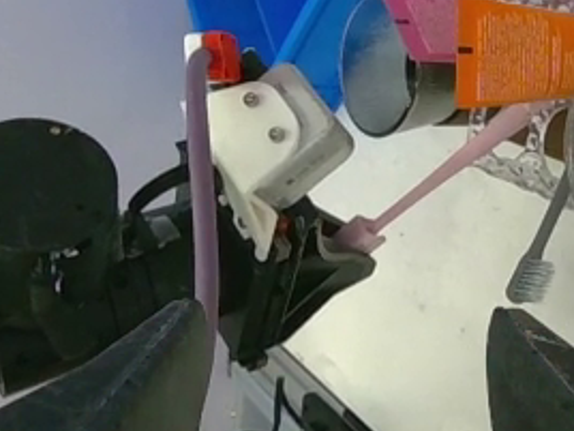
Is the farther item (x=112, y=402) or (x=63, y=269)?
(x=63, y=269)

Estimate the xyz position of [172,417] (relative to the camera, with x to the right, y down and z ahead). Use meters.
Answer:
(-0.016, 0.029, 0.123)

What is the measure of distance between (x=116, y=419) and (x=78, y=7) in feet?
2.590

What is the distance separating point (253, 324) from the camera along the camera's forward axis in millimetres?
390

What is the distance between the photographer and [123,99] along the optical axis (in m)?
0.877

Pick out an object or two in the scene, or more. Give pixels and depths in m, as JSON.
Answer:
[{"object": "toothpaste", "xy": [525, 48], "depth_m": 0.343}, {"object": "lavender toothbrush", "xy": [455, 164], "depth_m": 0.415}]

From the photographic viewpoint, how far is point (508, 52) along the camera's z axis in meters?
0.340

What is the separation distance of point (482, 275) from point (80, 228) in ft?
1.215

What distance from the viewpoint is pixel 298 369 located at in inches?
34.29

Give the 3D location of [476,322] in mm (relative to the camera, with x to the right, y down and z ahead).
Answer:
(140, 79, 614)

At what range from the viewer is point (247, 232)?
351mm

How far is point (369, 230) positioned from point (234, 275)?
0.342 ft

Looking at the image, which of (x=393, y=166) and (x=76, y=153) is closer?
(x=76, y=153)

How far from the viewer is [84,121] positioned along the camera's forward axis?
0.868 metres

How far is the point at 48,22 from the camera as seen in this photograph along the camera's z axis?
0.824 m

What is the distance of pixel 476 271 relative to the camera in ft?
2.004

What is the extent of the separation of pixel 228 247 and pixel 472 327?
1.011ft
